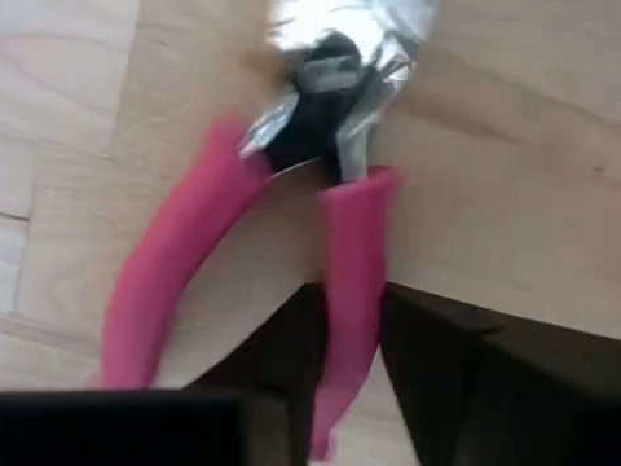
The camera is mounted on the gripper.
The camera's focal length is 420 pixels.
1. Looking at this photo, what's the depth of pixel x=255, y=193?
Approximately 9.2 centimeters.
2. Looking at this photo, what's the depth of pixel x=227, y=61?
Approximately 8.7 centimeters.
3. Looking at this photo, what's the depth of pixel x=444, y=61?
Approximately 9.1 centimeters.
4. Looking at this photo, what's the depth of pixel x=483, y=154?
Approximately 9.8 centimeters.
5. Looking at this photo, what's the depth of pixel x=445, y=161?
Approximately 9.7 centimeters.
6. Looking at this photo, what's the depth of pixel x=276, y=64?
Approximately 8.8 centimeters.
